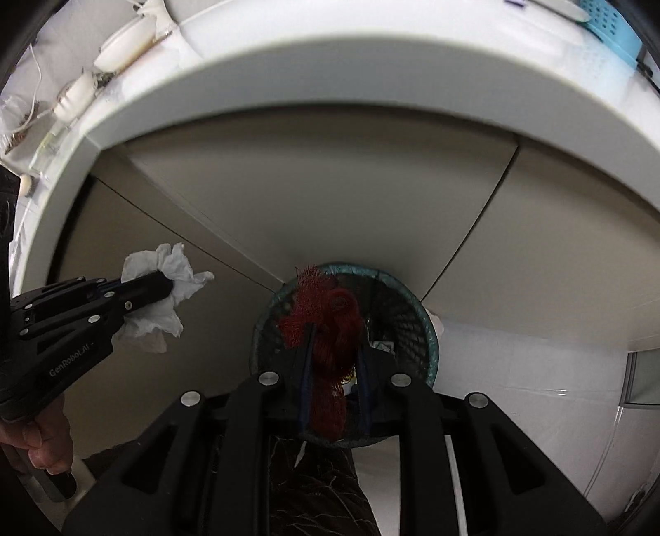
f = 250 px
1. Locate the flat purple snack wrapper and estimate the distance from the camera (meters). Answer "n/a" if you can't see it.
n/a
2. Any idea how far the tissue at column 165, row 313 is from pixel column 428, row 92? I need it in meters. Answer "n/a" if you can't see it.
The vector from the tissue at column 165, row 313 to pixel column 428, row 92 has a length of 0.189m.
